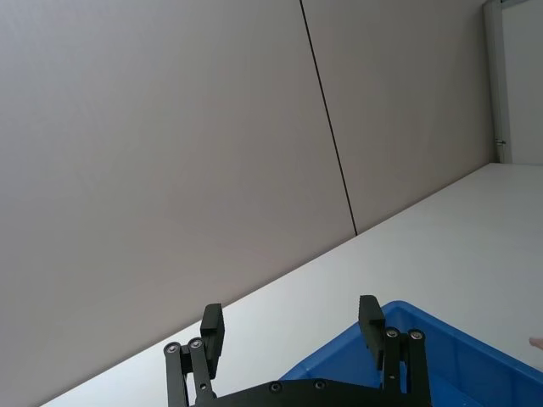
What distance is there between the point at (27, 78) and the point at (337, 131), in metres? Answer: Straight line: 0.463 metres.
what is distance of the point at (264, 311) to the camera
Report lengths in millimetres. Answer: Looks like 512 millimetres.
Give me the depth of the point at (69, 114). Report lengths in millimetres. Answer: Its depth is about 423 millimetres.
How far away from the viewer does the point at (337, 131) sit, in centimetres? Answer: I'd estimate 60.7 centimetres.
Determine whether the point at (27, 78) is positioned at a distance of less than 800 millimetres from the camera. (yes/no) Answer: yes
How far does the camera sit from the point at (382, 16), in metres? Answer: It's roughly 0.605 metres from the lens.
